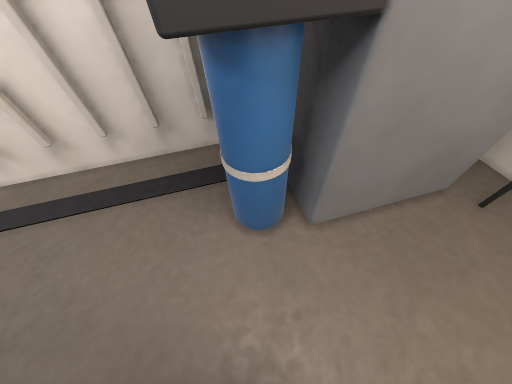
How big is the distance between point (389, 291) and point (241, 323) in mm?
636

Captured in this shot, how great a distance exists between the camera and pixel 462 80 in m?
0.574

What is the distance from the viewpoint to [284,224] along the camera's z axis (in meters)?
1.069

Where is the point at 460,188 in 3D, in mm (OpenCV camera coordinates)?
(1201, -21, 1173)

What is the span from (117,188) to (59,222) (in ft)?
1.097

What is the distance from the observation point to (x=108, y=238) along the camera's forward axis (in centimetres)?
105.6

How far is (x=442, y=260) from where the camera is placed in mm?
921

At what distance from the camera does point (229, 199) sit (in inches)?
46.72

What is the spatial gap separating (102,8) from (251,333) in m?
1.432

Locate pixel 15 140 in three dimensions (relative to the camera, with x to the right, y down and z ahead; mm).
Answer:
(-1375, -294, 1143)

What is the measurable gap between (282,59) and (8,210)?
1732 mm

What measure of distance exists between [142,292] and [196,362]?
1.213 ft

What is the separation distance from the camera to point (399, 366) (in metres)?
0.701

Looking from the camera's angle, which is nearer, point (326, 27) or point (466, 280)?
point (326, 27)

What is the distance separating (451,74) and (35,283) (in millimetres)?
1766

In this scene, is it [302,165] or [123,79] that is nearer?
[302,165]

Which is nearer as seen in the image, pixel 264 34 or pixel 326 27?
pixel 264 34

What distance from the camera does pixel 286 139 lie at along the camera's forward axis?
65.6 centimetres

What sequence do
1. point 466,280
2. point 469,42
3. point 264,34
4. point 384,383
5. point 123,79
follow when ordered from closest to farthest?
point 264,34 < point 469,42 < point 384,383 < point 466,280 < point 123,79

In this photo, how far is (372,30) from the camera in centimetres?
42.7

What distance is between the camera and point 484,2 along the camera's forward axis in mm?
426

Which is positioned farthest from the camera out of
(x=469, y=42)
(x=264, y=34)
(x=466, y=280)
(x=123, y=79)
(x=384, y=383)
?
(x=123, y=79)

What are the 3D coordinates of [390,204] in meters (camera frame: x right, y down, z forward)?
(0.755, 0.070, 1.122)
